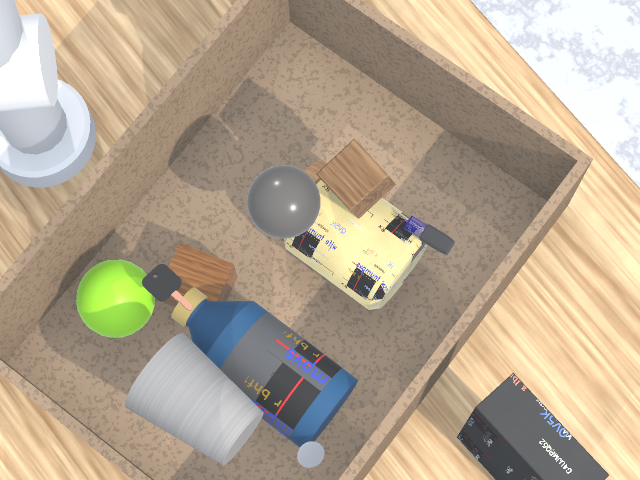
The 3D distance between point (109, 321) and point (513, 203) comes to 13.9 inches.
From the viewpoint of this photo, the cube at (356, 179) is 39.9 inches away.
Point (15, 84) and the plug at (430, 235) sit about 13.1 inches from each other.
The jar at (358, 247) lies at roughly 41.1 inches from the camera.
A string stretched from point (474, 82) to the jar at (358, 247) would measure 6.2 inches.
